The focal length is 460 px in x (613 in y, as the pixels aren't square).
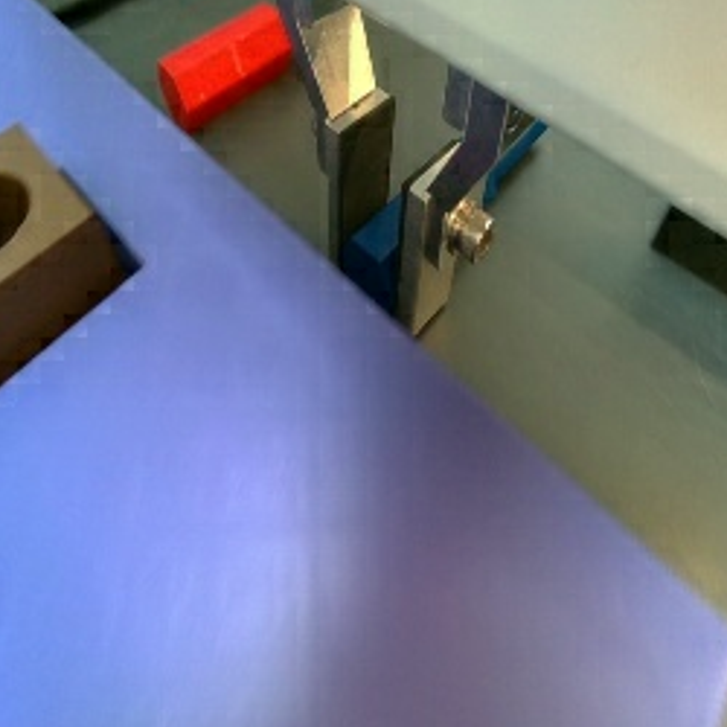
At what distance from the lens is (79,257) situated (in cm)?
7.7

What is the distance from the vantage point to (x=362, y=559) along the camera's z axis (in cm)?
6.0

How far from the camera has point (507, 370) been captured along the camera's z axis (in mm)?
140

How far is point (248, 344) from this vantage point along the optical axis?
76 millimetres

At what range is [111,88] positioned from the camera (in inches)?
4.35

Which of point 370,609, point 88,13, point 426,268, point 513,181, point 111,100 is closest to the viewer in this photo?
point 370,609

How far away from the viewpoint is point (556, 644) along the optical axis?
0.056 metres

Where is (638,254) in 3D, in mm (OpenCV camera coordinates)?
(98, -29, 162)

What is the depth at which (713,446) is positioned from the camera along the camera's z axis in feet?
0.421

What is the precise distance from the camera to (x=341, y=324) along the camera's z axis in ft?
0.256

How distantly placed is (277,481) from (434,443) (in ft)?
0.077

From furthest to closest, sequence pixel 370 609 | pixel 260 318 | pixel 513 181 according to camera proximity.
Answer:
pixel 513 181 > pixel 260 318 > pixel 370 609

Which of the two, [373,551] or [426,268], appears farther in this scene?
[426,268]

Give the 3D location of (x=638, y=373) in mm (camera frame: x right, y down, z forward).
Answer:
(84, 2, 139)

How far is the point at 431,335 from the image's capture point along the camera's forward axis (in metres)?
0.145

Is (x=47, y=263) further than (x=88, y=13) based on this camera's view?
No

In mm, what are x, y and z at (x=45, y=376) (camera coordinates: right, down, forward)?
(-52, 2, 73)

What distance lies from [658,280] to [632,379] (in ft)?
0.121

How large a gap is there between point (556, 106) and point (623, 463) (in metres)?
0.088

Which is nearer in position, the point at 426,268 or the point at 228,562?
the point at 228,562

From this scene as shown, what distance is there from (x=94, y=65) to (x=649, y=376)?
0.556ft

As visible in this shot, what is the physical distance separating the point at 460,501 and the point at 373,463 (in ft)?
0.042

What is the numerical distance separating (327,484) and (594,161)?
173 millimetres
